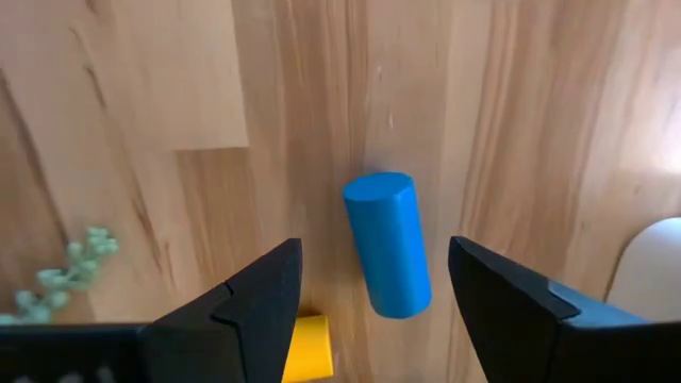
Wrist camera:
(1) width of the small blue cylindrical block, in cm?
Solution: approx. 2.9 cm
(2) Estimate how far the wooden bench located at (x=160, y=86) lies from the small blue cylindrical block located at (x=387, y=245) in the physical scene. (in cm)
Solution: approx. 11.3 cm
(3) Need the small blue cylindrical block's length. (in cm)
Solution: approx. 6.8 cm
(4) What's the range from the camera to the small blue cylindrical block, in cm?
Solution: approx. 14.3 cm
